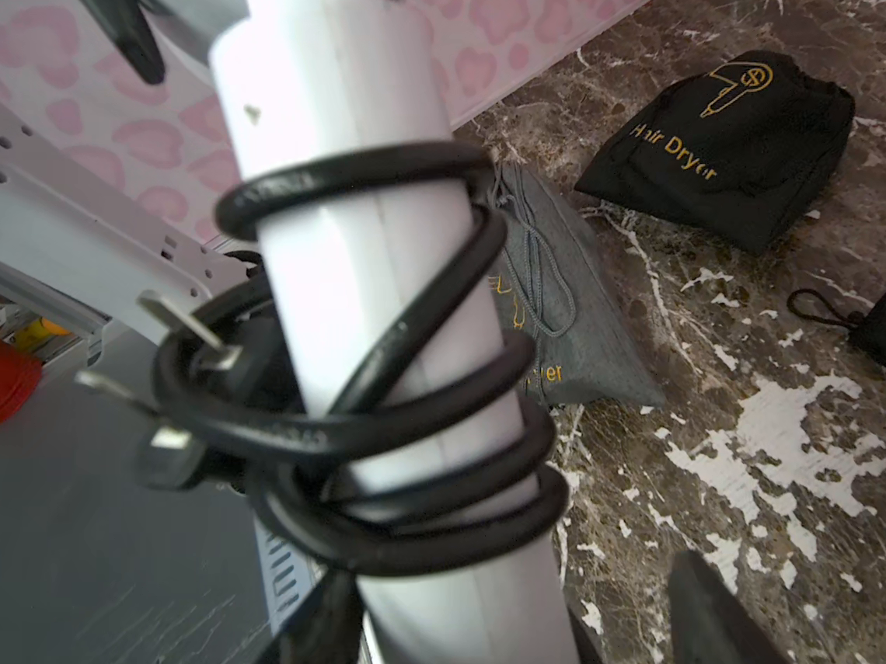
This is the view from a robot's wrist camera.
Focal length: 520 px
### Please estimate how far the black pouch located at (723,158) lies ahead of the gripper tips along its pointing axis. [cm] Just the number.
37.8

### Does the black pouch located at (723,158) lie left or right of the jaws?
right

